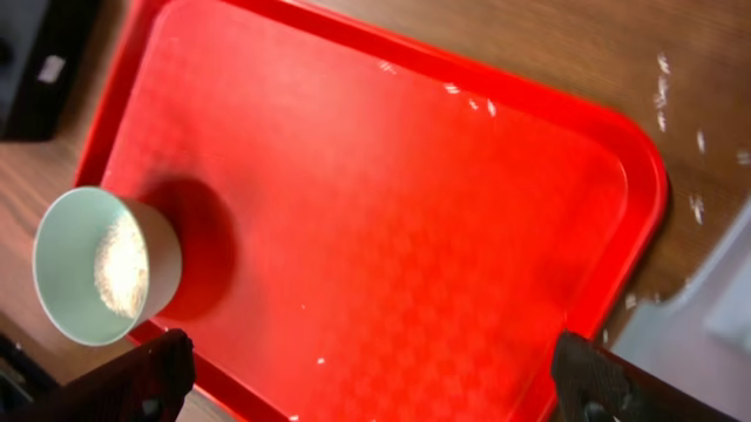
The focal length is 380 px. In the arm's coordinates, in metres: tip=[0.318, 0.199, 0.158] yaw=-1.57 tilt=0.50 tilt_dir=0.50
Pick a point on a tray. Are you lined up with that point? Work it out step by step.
Tray: pixel (411, 203)
Spot straight below the gripper: (434, 263)
Offset right in the image ≈ -0.017 m
Offset up in the image ≈ 0.040 m
Image right, in the arm's axes = (cos(yaw), sin(yaw)) = (cos(-1.57), sin(-1.57)) = (0.001, -1.000)
Image up, in the arm's axes = (-sin(yaw), cos(yaw)) = (1.000, 0.001)
Move = offset right × image right + offset up × image up = -0.017 × (0.001, -1.000) + 0.040 × (1.000, 0.001) = (0.040, 0.017) m
Goal = tip + move = (0.318, 0.199) + (0.040, 0.017) = (0.358, 0.216) m
Length of the move = √(0.040² + 0.017²) = 0.043 m
Lined up (within 0.02 m)? 0.043 ≥ 0.02, so no
